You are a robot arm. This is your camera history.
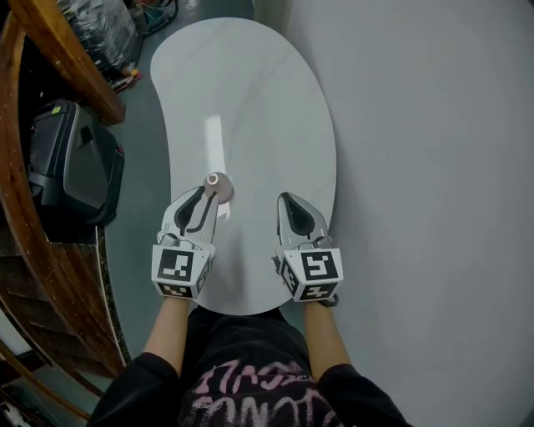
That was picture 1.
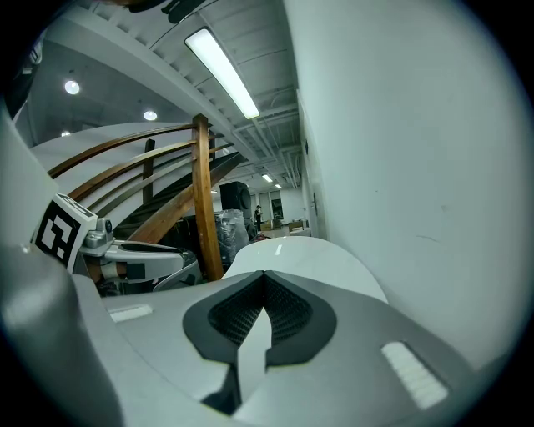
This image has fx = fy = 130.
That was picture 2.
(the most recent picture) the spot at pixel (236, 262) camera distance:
2 feet
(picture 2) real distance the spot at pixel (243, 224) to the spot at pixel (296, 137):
6 feet
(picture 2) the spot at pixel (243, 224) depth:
7 feet
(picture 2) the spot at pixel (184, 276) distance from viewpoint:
3 feet
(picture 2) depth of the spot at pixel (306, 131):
4 feet
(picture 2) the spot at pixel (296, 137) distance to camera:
7 feet
